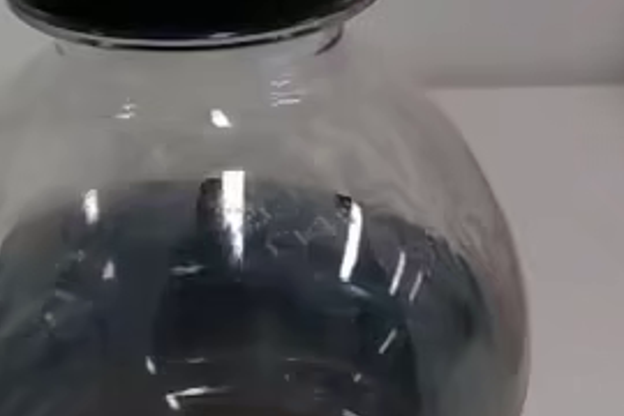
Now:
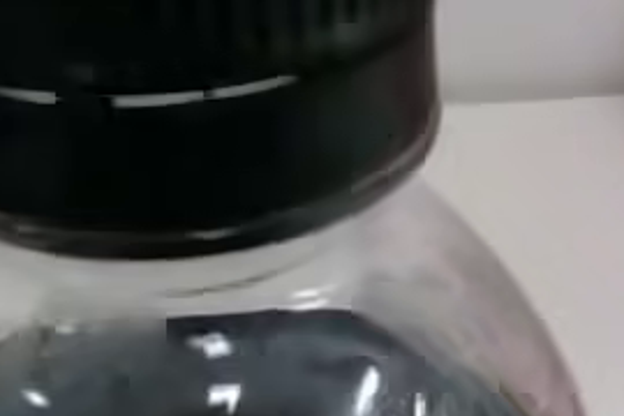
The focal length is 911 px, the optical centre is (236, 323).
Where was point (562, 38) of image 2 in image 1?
[571, 30]
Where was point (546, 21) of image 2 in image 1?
[556, 14]
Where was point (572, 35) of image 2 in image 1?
[579, 28]
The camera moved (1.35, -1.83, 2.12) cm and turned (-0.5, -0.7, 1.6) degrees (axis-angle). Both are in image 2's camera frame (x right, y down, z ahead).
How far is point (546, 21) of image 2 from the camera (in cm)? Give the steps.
Same point in image 1: (556, 14)
Lens distortion: small
With the camera's turn undone = (556, 14) rotated by (0.5, 0.7, -1.6) degrees = (561, -5)
Disparity in y = -5 - 21 = -26 px
Pixels from centre = -5 - 323 = -328 px
Depth = (focal length * move down - pixels from centre * move ahead) / disparity = (911 * (-1.83) - (-328) * 2.12) / (-26) = (-1667.13 - (-695.36)) / (-26) = -971.77 / (-26) = 37.4 cm
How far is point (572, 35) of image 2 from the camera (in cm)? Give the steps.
Same point in image 1: (579, 28)
Lens distortion: small
With the camera's turn undone = (579, 28) rotated by (0.5, 0.7, -1.6) degrees = (584, 8)
Disparity in y = 8 - 35 = -27 px
Pixels from centre = 8 - 323 = -315 px
Depth = (focal length * move down - pixels from centre * move ahead) / disparity = (911 * (-1.83) - (-315) * 2.12) / (-27) = (-1667.13 - (-667.8)) / (-27) = -999.33 / (-27) = 37.0 cm
